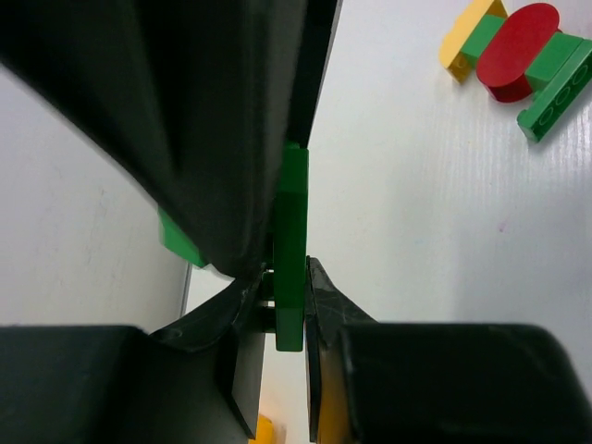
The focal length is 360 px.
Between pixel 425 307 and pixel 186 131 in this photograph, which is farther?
pixel 425 307

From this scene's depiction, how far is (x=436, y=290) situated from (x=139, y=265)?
0.459m

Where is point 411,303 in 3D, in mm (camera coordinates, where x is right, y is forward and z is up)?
(97, 310, -66)

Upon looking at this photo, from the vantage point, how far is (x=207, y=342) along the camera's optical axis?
6.7 cm

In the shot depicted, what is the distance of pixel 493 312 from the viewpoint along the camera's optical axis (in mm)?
265

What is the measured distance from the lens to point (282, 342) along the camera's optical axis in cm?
12.8

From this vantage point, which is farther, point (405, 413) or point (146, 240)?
point (146, 240)

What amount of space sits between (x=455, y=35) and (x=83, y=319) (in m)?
0.572

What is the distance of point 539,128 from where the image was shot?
256 mm

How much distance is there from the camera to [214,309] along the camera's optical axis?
0.303 feet

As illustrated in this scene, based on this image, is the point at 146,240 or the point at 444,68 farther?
the point at 146,240

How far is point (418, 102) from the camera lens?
0.339 metres

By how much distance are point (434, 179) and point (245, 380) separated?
282mm

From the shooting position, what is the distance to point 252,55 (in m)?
0.050

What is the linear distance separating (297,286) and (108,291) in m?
0.516

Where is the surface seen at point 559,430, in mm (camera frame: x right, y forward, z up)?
(22, 30, -17)

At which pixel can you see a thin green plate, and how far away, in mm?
(290, 222), 108 mm

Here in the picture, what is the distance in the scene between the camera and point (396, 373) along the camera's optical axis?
3.1cm
